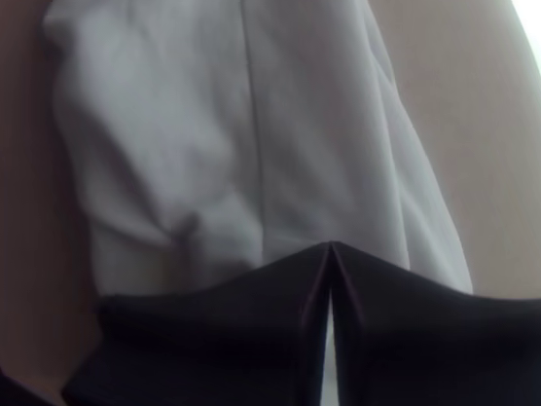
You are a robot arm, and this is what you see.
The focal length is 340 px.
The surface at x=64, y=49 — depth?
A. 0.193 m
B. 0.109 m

B.

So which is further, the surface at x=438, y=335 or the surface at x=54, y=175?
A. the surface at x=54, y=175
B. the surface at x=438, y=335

A.

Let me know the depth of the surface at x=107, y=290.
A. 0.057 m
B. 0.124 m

B.

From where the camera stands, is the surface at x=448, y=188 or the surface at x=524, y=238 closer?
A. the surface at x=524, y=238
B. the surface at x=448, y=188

B.

